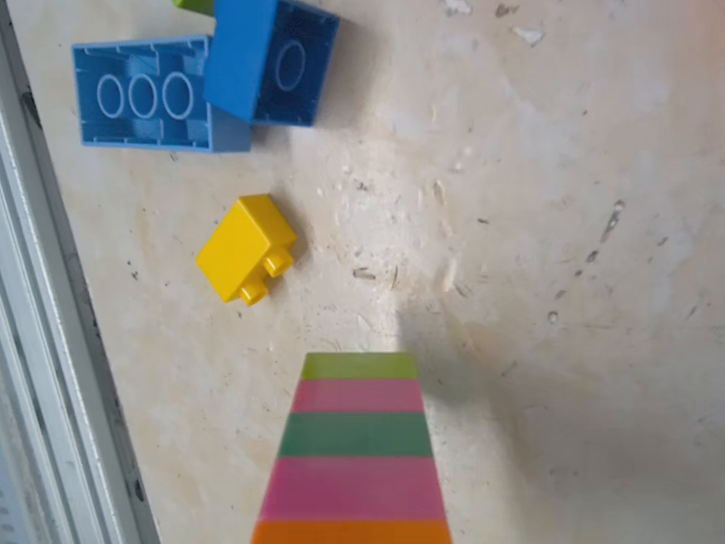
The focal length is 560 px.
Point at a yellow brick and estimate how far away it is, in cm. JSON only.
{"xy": [244, 254], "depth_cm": 19.2}
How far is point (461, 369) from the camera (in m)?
0.177
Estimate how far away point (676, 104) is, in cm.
13.4
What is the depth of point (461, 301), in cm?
17.2
